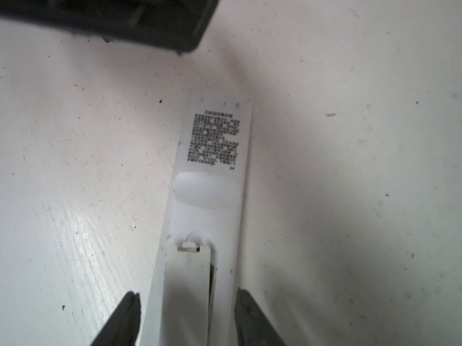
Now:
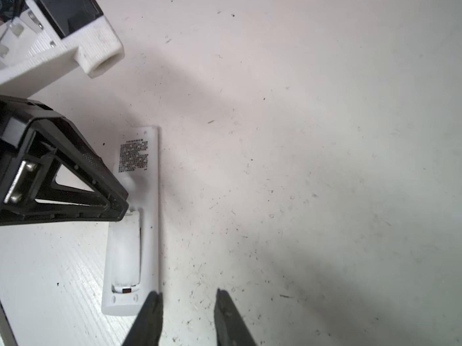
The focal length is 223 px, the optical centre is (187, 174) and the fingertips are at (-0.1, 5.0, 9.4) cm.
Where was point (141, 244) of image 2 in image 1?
[210, 309]
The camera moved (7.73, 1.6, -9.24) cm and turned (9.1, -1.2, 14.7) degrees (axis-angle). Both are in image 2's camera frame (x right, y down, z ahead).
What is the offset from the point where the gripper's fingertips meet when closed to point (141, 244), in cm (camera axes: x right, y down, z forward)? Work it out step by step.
In image 1: (210, 309)
Lens distortion: small
Corrected for the turn = (210, 309) rotated by (-9.1, 1.2, -14.7) degrees = (260, 351)
Shift in x = 260 - 141 = 119 px
Pixels from centre = 260 - 187 = 73 px
Depth = (focal length · move right - pixels from centre · move ahead) / shift = (223 · 7.73 - 73 · (-9.24)) / 119 = (1723.79 - (-674.52)) / 119 = 2398.31 / 119 = 20.2 cm
Right of the camera ≈ -4.2 cm
Down from the camera ≈ 6.0 cm
From the fingertips = (right, down, depth) - fingertips = (-4.2, 6.0, 20.2) - (-0.1, 5.0, 9.4) = (-4.1, 1.0, 10.8) cm
Is that point where the fingertips would close? no
